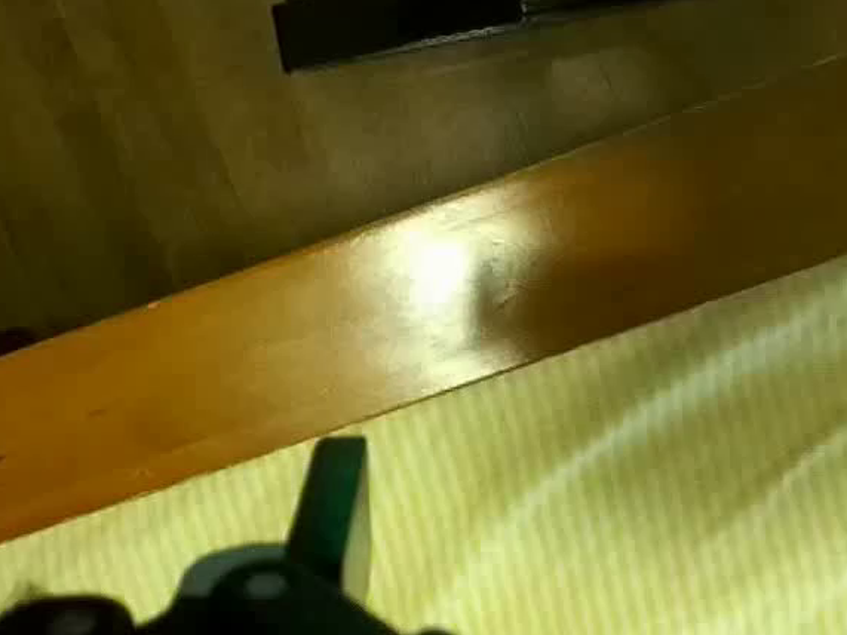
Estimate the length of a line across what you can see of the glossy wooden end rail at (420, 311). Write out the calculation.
Physical size ≈ 6.3 cm
Opposite edges: (389, 223), (447, 389)
Apparent size = √((447 − 389)² + (389 − 223)²) = 176 px
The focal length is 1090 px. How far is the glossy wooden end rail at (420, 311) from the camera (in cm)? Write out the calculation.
Distance from the camera = focal length × physical size / apparent size = 1090 × 6.3 / 176 = 39.0 cm
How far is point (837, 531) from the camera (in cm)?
45.5
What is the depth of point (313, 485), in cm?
14.1
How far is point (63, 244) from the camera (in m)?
1.256
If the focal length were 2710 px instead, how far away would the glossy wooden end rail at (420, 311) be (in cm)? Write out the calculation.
Distance from the camera = focal length × physical size / apparent size = 2710 × 6.3 / 176 = 97.0 cm
